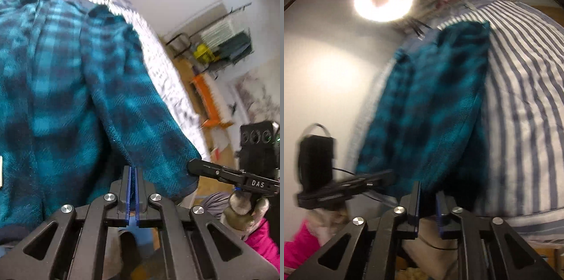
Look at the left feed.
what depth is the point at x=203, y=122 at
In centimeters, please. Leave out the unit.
166.3
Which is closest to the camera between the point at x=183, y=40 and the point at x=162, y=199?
point at x=162, y=199
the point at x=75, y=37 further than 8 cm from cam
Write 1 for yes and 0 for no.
1
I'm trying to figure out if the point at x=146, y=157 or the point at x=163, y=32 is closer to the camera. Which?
point at x=146, y=157
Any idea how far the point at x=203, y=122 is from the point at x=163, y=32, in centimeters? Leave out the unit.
164.9
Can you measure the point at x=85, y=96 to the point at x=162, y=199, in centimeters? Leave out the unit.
16.4
